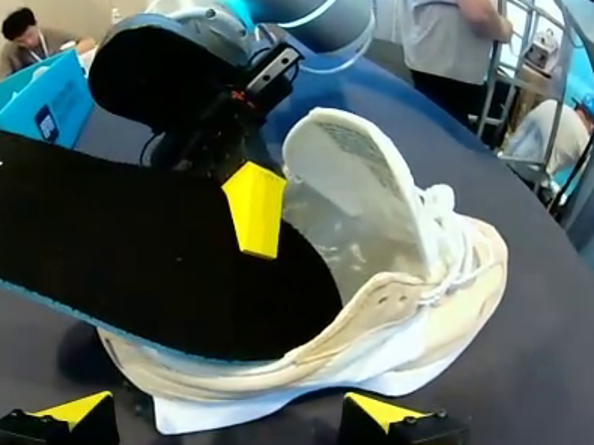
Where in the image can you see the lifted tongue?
(354, 203)

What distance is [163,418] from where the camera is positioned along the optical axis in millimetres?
142

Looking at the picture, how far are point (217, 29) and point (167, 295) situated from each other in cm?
21.4

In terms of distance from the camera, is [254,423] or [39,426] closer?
[39,426]

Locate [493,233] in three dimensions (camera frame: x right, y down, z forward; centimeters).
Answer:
(15.0, 0.1, 20.7)

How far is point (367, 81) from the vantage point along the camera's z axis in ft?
1.966

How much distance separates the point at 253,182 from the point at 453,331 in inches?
5.61

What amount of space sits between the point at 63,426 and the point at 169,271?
0.201ft

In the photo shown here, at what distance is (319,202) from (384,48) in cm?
151.7

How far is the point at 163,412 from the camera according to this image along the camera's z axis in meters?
0.140

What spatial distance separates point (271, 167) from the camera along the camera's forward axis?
0.151 meters

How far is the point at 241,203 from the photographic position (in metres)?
0.137

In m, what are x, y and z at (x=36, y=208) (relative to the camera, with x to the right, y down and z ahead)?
(-0.078, -0.008, 0.074)

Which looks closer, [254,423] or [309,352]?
[309,352]

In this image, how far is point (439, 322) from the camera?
16.5 cm

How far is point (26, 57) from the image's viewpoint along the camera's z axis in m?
1.232

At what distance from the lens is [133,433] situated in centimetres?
14.8

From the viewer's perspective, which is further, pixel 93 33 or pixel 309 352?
pixel 93 33
